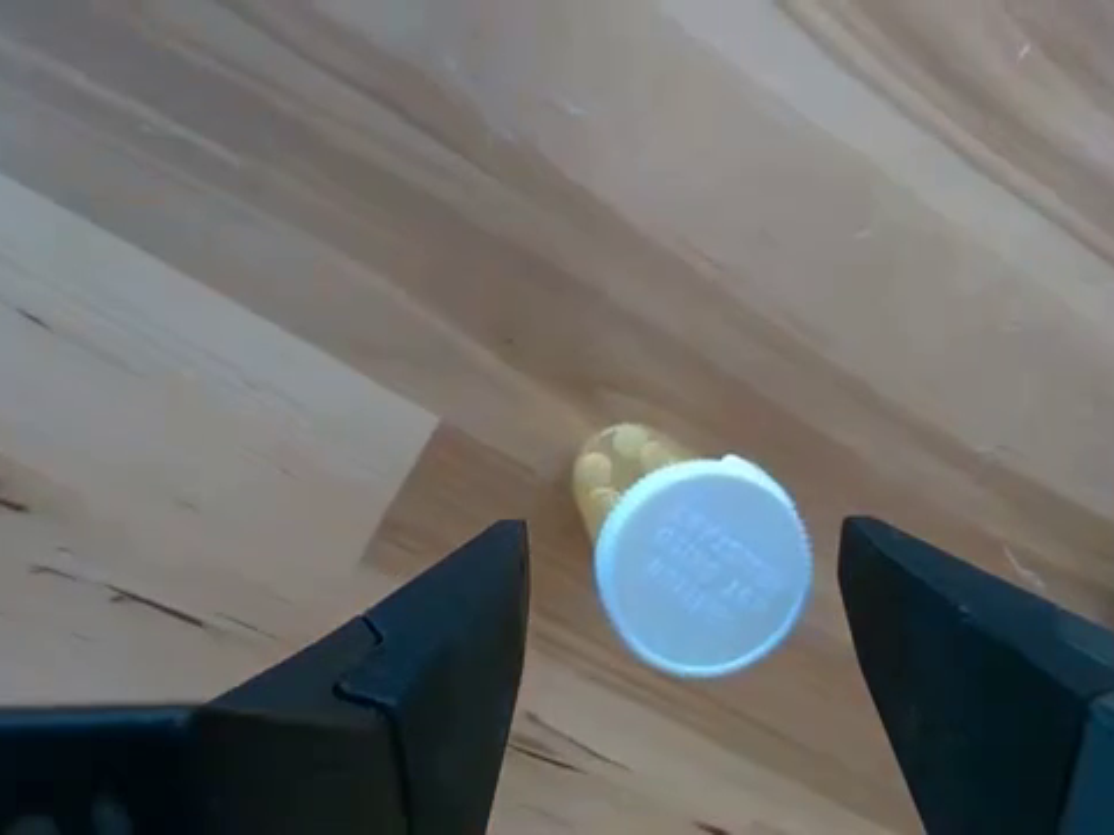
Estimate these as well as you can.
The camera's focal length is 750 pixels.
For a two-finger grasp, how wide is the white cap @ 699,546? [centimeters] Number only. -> 2.7
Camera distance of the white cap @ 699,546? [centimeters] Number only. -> 9.3
